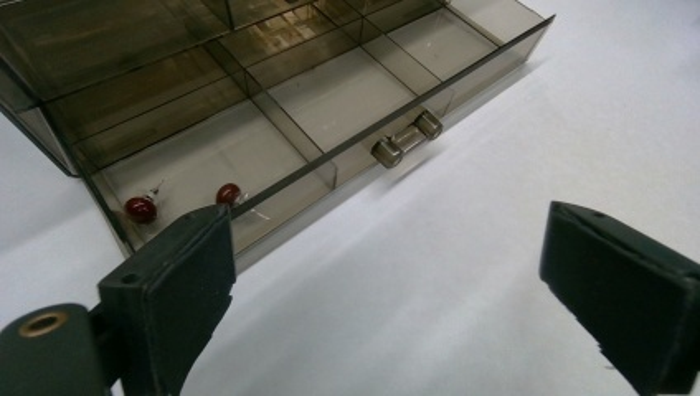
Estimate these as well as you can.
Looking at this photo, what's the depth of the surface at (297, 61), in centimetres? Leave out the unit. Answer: 18.2
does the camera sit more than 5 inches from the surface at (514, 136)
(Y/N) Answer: Y.
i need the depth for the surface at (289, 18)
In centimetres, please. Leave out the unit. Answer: 16.2
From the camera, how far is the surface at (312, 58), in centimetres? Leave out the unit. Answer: 18.7
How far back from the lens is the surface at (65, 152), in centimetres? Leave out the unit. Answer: 13.2
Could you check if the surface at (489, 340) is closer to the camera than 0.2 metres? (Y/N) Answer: Y.
